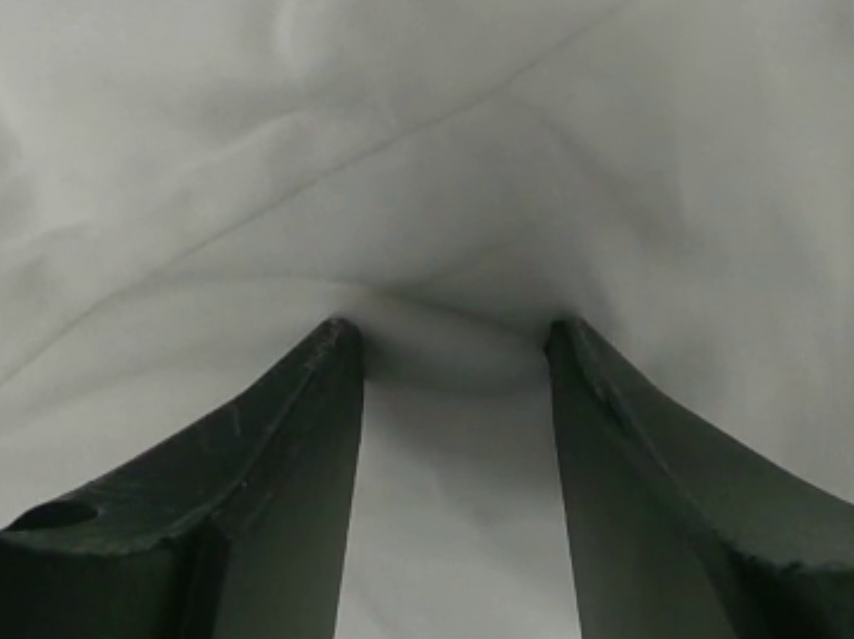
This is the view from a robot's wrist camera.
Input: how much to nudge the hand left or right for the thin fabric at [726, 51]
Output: Right by 3.9 centimetres
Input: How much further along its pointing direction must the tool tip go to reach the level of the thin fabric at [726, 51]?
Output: 2.2 centimetres
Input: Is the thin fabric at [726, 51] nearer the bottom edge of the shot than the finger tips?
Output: No
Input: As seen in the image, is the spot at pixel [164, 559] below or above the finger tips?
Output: Below
